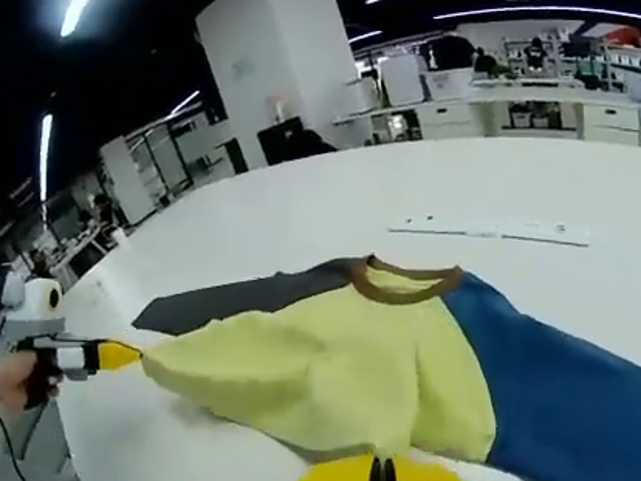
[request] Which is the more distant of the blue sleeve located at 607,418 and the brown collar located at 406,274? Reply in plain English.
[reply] Farther: the brown collar
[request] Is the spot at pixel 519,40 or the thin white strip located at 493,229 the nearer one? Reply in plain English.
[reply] The thin white strip located at 493,229 is closest.
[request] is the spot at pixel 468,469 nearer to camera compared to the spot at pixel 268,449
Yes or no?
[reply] Yes.
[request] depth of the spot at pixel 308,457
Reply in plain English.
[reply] Roughly 212 millimetres from the viewpoint.
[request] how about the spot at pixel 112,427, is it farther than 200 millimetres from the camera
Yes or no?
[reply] Yes.
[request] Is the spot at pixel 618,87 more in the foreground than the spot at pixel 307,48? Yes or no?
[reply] No.
